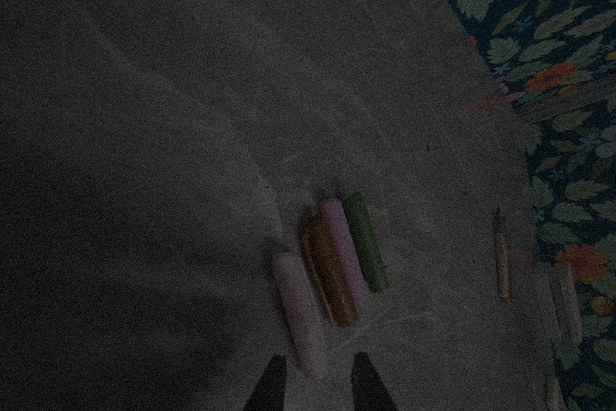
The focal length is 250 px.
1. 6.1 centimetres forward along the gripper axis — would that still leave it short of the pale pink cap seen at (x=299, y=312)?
No
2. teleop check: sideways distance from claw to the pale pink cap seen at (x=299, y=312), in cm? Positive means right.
-0.9
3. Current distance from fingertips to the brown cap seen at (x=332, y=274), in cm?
4.8
